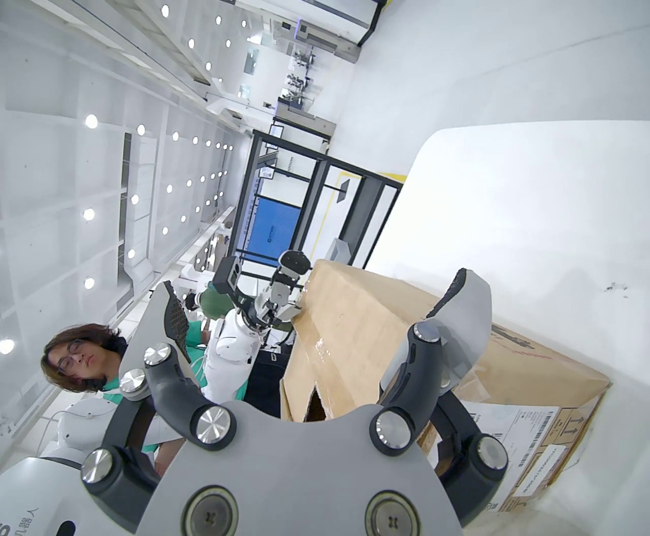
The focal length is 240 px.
<question>What's the camera's distance to the box at 354,314? Use a full sentence.</question>
<answer>The box at 354,314 sits 22.8 centimeters from the camera.</answer>
<question>What's the camera's distance to the spot at pixel 520,155? Use a full sentence.</question>
<answer>The spot at pixel 520,155 sits 26.3 centimeters from the camera.</answer>
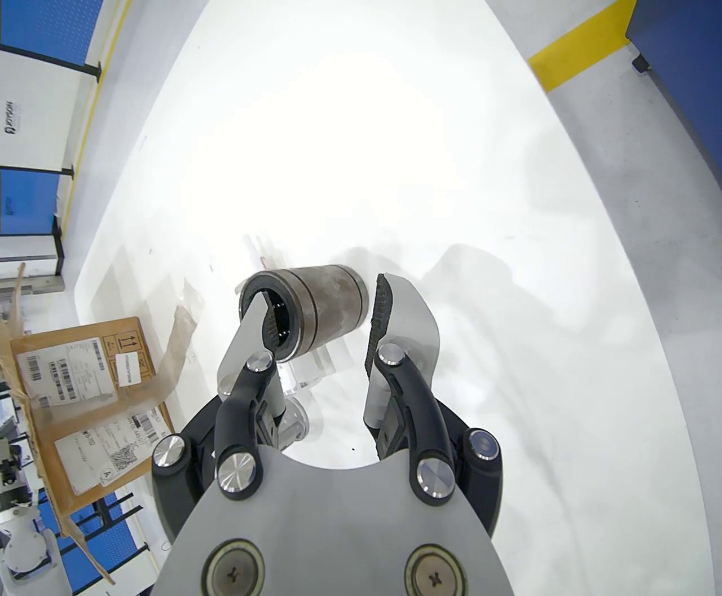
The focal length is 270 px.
<question>What's the camera's distance to the dark grey metal cylinder at 326,305? Use a full sentence.</question>
<answer>The dark grey metal cylinder at 326,305 sits 15.6 centimeters from the camera.</answer>
<question>What's the camera's distance to the spot at pixel 62,184? Use a full sentence.</question>
<answer>The spot at pixel 62,184 sits 315.8 centimeters from the camera.</answer>
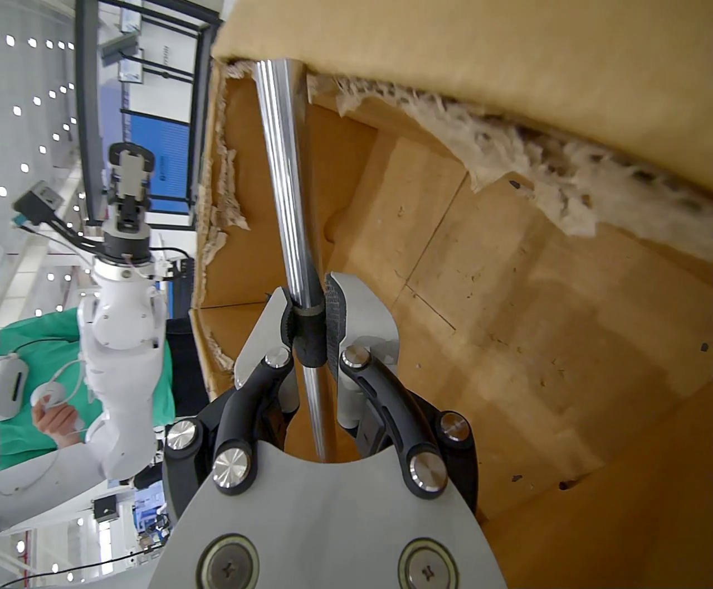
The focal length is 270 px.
<question>What's the camera's distance to the box wall at 501,279? Use a full sentence.</question>
<answer>The box wall at 501,279 sits 17.9 centimeters from the camera.</answer>
<question>What's the camera's distance to the long polished silver metal rod at 281,167? Use a full sentence.</question>
<answer>The long polished silver metal rod at 281,167 sits 9.1 centimeters from the camera.</answer>
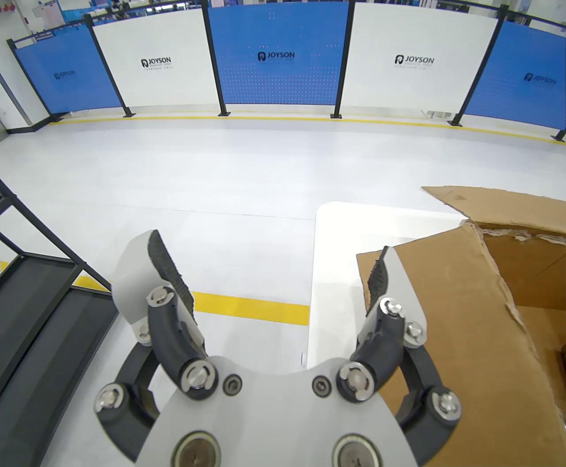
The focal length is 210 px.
<question>What's the camera's distance to the spot at pixel 420,92? Use a full sentence.</question>
<answer>The spot at pixel 420,92 sits 232.3 centimeters from the camera.</answer>
<question>What's the camera's distance to the spot at pixel 277,222? Use a full sentence.</question>
<answer>The spot at pixel 277,222 sits 143.4 centimeters from the camera.</answer>
